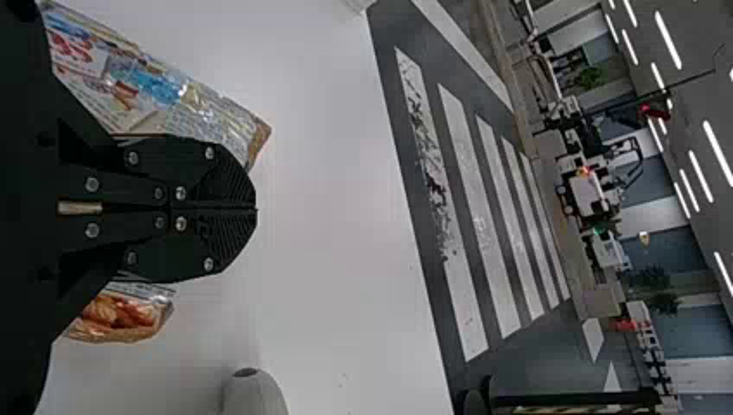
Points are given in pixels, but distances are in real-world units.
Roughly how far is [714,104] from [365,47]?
7.673 m

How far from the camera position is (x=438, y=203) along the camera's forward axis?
262.8 centimetres

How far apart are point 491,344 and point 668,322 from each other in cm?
1212.2

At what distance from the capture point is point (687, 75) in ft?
22.043

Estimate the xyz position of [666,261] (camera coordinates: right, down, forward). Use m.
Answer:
(9.099, 1.738, 11.516)

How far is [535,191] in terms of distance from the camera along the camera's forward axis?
18.896ft

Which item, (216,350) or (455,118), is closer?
(216,350)

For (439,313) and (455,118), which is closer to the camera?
(439,313)

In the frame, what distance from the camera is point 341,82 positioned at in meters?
0.549

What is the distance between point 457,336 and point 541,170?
5126 mm

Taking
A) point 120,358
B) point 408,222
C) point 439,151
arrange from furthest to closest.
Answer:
1. point 439,151
2. point 408,222
3. point 120,358

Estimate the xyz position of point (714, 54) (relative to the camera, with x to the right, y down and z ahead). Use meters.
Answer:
(4.772, -2.113, 5.208)

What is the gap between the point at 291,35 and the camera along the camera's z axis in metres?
0.487

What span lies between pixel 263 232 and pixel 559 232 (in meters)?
6.672

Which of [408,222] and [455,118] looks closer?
[408,222]

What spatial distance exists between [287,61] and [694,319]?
577.08 inches

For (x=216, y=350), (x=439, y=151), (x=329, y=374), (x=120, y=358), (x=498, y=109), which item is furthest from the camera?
(x=498, y=109)

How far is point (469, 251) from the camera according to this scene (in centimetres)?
281.8

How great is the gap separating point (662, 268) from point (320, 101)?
14.459 metres

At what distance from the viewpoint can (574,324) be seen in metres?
5.208

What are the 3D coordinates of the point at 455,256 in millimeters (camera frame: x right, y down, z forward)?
(573, 351, 2592)

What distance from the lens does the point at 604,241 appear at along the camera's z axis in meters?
7.875

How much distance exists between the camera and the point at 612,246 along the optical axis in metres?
7.858
